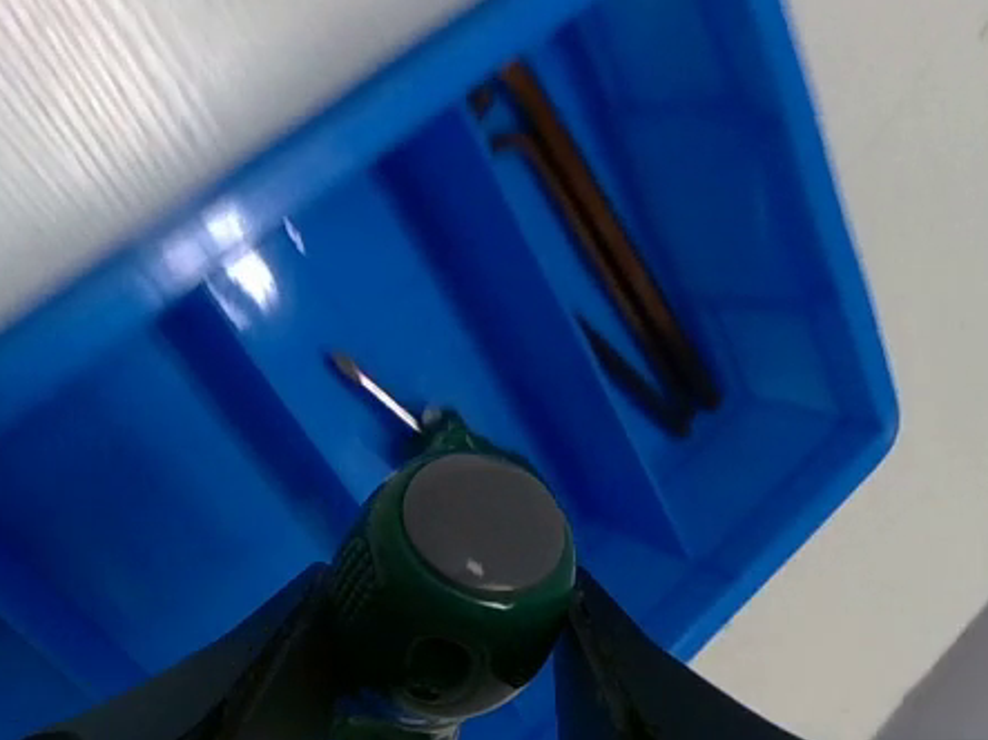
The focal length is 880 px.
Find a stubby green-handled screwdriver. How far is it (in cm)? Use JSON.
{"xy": [451, 571], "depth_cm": 11.2}
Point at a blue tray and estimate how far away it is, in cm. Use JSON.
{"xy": [70, 511], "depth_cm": 25.5}
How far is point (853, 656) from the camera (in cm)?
48.9
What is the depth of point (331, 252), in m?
0.273
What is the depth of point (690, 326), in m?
0.357
